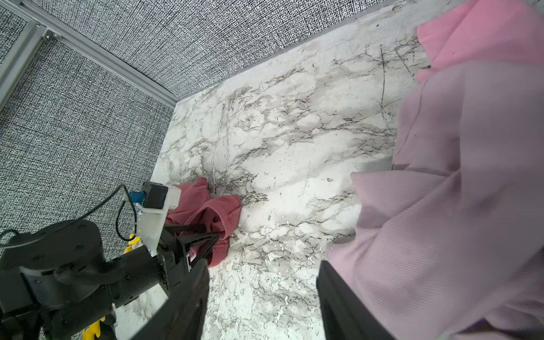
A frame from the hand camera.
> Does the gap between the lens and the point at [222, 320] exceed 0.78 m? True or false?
false
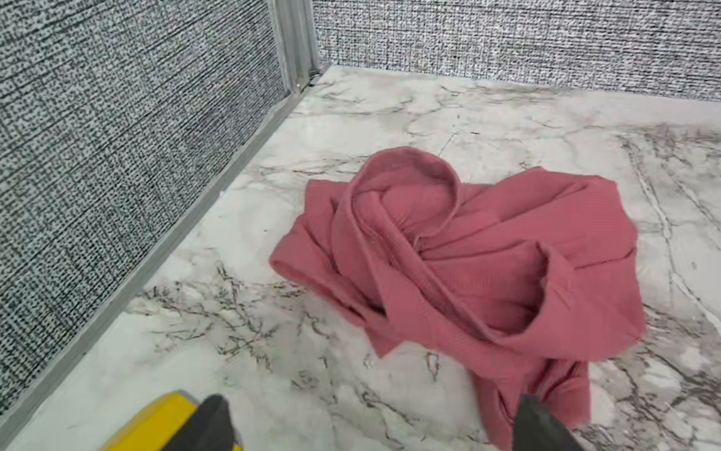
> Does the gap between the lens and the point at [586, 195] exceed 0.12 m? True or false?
true
